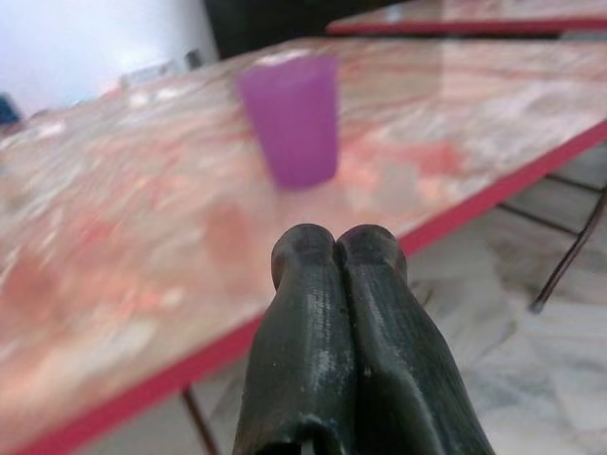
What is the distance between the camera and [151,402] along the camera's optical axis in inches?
6.98

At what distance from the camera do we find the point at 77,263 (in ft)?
0.861

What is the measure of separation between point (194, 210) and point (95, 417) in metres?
0.160

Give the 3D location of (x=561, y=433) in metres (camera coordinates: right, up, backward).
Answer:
(0.522, -0.421, -0.764)

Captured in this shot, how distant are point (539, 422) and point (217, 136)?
85.0cm

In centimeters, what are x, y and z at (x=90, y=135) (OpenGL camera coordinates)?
(-31.8, 13.5, -57.4)

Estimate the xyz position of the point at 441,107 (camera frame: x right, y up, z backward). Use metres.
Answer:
(0.139, 0.118, -0.382)

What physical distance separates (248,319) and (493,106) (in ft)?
1.021

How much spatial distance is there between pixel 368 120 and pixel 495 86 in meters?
0.150

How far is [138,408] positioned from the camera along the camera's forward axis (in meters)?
0.175

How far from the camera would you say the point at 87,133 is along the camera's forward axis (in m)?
0.590

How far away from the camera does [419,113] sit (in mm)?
381

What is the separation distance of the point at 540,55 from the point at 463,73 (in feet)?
0.347

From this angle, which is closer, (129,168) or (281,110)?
(281,110)

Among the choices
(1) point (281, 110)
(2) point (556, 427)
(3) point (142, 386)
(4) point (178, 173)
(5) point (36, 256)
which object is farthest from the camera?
(2) point (556, 427)

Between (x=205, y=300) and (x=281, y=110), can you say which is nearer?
(x=205, y=300)

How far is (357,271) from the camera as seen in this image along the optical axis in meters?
0.077

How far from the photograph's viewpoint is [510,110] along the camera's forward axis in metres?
0.344

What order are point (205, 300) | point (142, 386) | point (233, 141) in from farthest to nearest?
point (233, 141) → point (205, 300) → point (142, 386)

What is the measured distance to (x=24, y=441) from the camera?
0.156 metres

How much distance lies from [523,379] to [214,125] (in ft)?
2.793

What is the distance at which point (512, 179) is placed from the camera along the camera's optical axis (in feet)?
0.840

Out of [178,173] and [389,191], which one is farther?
[178,173]
